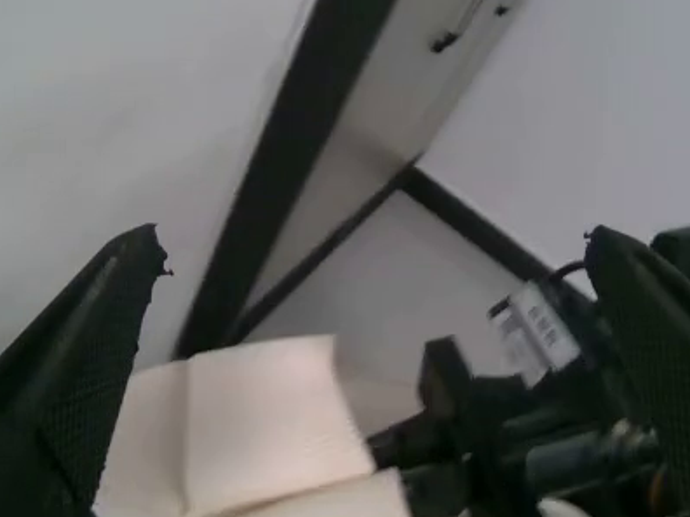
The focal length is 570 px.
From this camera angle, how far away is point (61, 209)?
0.738 feet

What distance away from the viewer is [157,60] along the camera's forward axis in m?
0.243

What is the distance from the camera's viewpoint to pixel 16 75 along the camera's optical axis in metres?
0.176

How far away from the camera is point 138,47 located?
227mm

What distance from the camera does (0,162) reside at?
185 millimetres

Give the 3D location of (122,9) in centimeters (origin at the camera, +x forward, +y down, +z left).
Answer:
(20.9, -9.3, 8.3)

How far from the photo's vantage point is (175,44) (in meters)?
0.250

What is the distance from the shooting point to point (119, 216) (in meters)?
0.270

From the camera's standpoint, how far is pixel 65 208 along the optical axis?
0.227m

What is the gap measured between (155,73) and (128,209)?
0.067 metres

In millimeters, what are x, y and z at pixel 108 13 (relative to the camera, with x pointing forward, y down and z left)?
(203, -89, 86)

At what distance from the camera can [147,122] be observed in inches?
10.10

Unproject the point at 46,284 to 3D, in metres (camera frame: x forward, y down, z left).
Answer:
(0.240, 0.011, 0.129)
